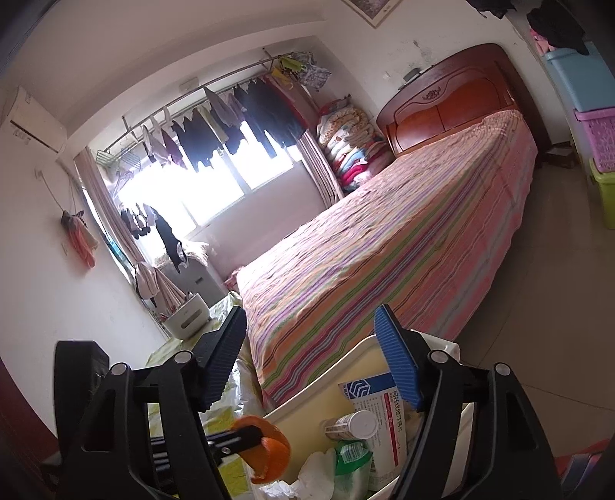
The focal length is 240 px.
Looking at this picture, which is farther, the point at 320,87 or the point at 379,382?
the point at 320,87

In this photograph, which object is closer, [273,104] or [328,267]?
[328,267]

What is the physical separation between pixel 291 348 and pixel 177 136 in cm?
260.3

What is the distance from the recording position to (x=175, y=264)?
198.0 cm

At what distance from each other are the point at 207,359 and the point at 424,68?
2427mm

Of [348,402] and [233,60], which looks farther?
[233,60]

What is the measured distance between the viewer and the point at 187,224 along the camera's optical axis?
268.0cm

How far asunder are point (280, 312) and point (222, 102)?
242.5cm

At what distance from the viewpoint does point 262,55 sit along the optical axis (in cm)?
218.2

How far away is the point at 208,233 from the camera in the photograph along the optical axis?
2.758 m

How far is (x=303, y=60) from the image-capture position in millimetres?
2165

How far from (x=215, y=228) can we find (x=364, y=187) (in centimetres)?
189.5

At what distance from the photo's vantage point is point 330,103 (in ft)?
8.355

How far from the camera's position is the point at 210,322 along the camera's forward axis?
0.860 m

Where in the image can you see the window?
(214, 184)

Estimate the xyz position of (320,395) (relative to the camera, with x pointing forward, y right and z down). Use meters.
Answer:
(0.241, 0.013, 0.169)

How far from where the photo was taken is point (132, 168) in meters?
1.974

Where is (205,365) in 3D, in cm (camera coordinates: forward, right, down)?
(6.5, -3.3, 3.7)
